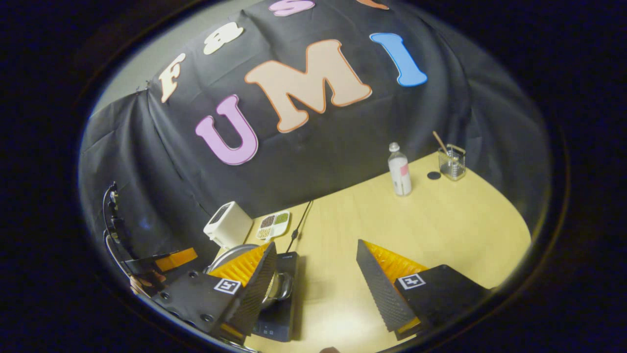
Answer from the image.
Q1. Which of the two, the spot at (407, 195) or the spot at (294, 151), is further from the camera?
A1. spot at (294, 151)

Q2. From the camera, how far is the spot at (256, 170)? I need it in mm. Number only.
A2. 611

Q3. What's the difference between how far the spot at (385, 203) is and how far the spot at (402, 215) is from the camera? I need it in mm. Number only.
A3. 78

